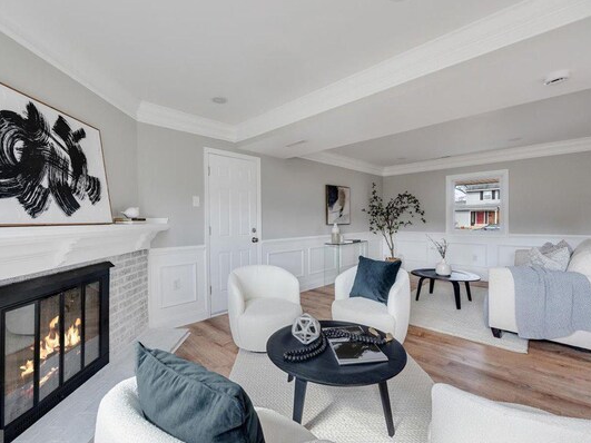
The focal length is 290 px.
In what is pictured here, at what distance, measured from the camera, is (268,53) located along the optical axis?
2124mm

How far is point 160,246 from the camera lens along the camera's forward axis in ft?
10.2

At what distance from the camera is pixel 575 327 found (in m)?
2.59

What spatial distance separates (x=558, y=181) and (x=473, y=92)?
12.5 feet

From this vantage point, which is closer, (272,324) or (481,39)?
(481,39)

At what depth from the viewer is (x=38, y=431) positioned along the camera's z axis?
1539 mm

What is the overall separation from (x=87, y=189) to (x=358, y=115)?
2.39m

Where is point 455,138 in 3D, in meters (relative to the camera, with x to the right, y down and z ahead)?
(2.29, -1.19, 4.27)

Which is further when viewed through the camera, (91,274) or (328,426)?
(91,274)

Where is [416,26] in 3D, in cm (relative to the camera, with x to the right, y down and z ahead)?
(76, -124, 186)

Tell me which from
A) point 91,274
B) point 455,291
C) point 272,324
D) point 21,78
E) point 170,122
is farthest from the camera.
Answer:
point 455,291

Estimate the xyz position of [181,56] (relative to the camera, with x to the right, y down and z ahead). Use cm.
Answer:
(-86, -124, 211)

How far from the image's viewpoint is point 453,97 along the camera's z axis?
238cm

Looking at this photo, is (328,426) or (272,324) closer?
(328,426)

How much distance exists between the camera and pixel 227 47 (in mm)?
2029

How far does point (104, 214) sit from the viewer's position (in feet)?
7.56

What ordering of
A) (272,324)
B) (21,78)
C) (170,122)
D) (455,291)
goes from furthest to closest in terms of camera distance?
1. (455,291)
2. (170,122)
3. (272,324)
4. (21,78)

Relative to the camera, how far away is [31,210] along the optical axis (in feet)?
5.31

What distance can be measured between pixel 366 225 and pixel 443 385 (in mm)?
5469

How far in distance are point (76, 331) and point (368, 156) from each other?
502 cm

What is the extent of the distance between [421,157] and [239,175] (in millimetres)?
3596

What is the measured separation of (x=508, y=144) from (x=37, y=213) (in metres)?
5.79

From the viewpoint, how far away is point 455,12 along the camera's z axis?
175cm
